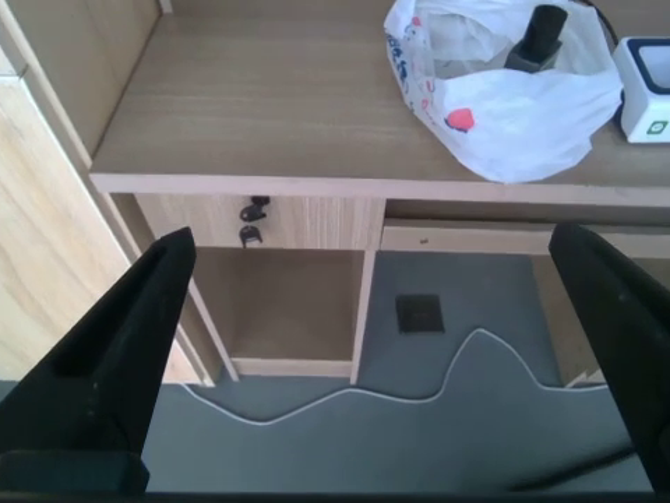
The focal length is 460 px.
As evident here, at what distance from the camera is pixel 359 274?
27.72 inches

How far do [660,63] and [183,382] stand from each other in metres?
0.899

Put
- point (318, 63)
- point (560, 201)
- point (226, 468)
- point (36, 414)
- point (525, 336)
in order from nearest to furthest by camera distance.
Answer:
point (36, 414) < point (560, 201) < point (318, 63) < point (226, 468) < point (525, 336)

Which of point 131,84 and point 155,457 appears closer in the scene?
point 131,84

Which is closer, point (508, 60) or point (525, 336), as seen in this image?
point (508, 60)

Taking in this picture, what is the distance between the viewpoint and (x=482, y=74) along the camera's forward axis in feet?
1.301

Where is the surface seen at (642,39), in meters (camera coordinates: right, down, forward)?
(0.341, -0.234, 0.518)

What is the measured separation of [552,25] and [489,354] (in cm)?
79.0

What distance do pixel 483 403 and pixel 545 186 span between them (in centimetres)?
66.5

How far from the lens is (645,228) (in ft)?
1.824

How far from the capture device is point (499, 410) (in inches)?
38.83

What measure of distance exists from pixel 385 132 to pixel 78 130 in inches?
12.11

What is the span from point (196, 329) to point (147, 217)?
342mm

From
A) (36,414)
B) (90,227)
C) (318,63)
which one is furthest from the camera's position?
(318,63)

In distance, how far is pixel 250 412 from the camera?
96.7 centimetres

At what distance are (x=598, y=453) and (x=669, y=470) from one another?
1051 mm

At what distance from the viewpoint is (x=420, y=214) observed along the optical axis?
21.62 inches

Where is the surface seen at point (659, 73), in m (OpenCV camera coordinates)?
(0.343, -0.187, 0.493)

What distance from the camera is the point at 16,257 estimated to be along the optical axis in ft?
1.879

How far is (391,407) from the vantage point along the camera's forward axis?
98.3 cm

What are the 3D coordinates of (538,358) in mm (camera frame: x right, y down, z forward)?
(465, 245, 1050)

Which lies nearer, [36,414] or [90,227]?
[36,414]

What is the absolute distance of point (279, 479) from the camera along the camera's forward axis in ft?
2.929
